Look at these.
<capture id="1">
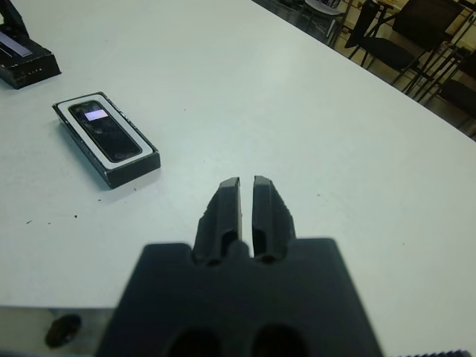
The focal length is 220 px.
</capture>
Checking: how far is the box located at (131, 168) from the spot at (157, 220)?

53 millimeters

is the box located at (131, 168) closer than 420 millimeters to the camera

Yes

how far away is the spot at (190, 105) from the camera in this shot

291 millimeters

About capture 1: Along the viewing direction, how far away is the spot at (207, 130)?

271 millimeters

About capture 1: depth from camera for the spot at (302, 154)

285 millimeters

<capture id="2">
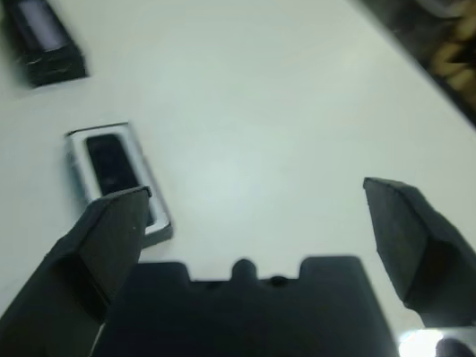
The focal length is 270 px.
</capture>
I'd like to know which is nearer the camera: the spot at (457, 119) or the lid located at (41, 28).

The lid located at (41, 28)

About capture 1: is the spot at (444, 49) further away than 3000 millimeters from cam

No

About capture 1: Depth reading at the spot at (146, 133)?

245 millimeters

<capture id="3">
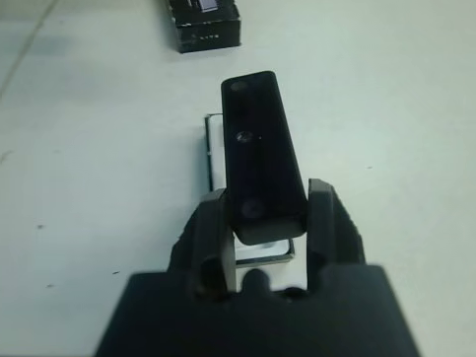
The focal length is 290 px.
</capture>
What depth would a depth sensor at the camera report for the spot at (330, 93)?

254 millimeters

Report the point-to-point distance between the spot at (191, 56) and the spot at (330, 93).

124 millimeters

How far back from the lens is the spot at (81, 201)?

206 millimeters

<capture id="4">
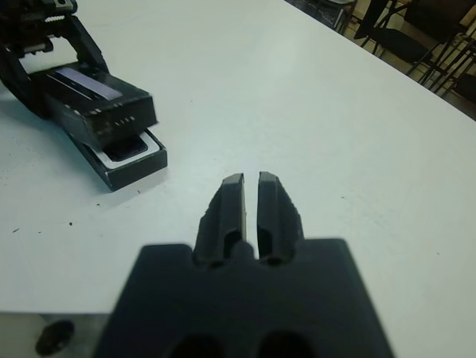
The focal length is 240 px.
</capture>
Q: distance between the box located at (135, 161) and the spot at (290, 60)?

326 millimeters

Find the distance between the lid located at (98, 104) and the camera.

176 millimeters

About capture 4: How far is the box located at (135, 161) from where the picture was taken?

185 millimeters

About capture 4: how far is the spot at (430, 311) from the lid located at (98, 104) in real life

301 millimeters

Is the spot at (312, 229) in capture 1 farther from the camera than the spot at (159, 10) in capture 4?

No

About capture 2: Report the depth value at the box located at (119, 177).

208 millimeters

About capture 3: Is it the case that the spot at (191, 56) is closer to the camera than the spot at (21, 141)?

No

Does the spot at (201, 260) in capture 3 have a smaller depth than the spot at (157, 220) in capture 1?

Yes

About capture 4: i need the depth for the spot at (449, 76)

1857 millimeters

